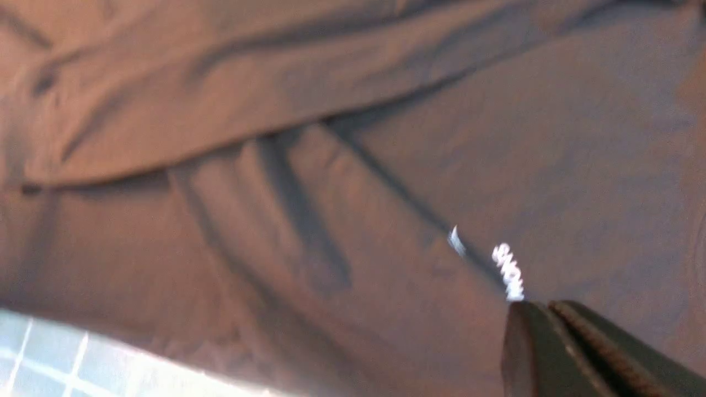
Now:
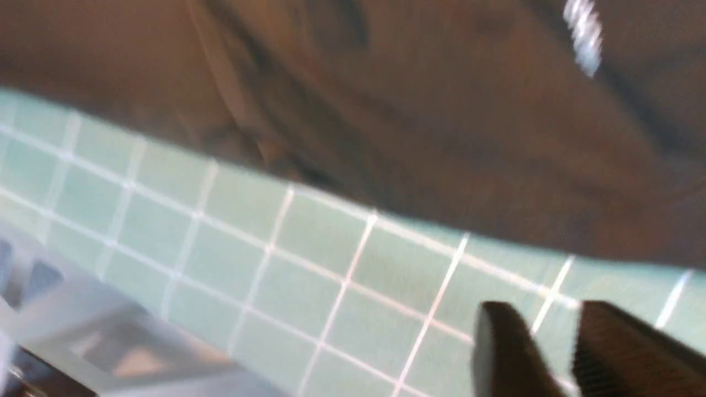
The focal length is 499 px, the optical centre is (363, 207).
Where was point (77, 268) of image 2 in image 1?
out of view
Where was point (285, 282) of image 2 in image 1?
out of view
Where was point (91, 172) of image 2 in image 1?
out of view
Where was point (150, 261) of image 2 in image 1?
out of view
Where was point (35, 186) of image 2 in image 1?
out of view
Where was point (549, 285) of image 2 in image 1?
out of view
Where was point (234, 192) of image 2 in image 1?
out of view
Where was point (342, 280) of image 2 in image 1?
out of view
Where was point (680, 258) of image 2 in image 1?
out of view
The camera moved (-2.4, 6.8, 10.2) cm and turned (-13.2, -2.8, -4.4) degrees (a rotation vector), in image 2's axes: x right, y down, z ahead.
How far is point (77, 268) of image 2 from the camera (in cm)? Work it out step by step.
Match in image 1: out of view, so can't triangulate
Depth by eye ≈ 32.2 cm
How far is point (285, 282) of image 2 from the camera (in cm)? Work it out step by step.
Match in image 1: out of view, so can't triangulate
Depth by eye ≈ 28.0 cm
